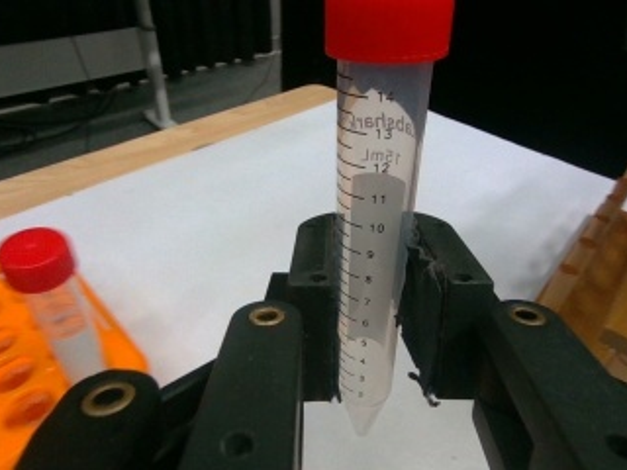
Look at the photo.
red cap (x, y) - <388, 32>
est. distance the spot at pixel <187, 61> to the spot at pixel <198, 51> - 0.08 m
